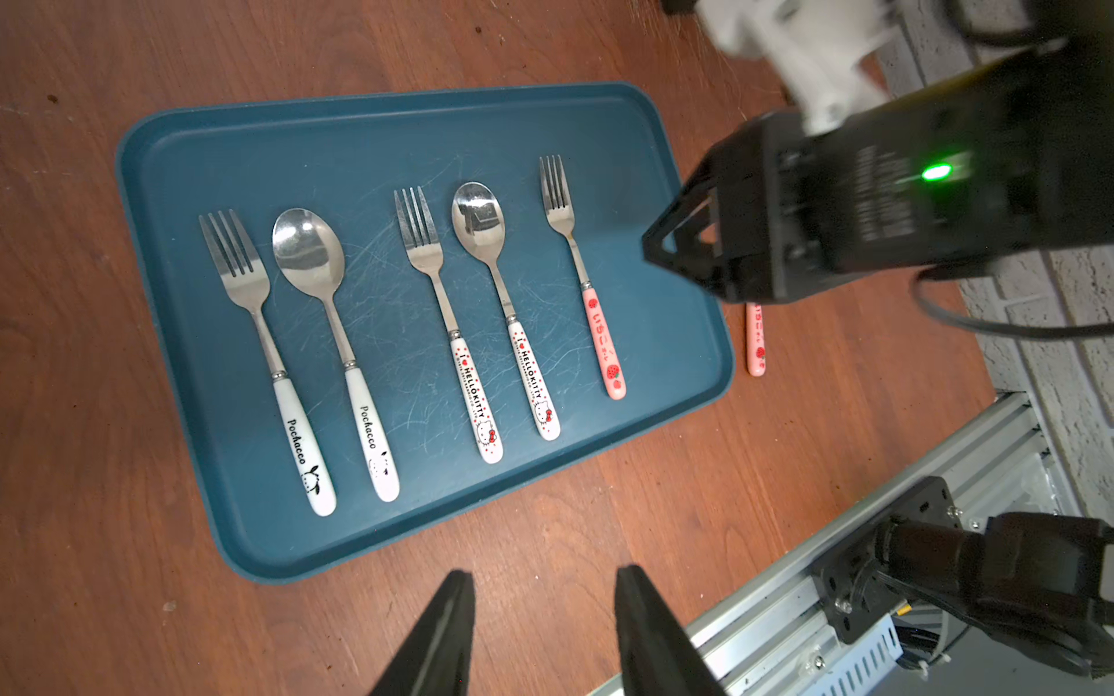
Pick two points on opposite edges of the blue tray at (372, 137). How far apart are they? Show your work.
Real size ≈ 27.2 cm
Edges: (376, 95), (489, 502)
Size in the image = √((489 - 376)² + (502 - 95)²) = 422 px
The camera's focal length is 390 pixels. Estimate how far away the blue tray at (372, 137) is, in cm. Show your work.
Depth = focal length · real size / size in the image = 390 · 27.2 / 422 = 25.1 cm
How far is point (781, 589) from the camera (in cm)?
33.8
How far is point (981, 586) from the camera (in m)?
0.29
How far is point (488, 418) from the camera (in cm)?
25.9
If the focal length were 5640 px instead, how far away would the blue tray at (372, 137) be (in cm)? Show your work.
Depth = focal length · real size / size in the image = 5640 · 27.2 / 422 = 363.5 cm
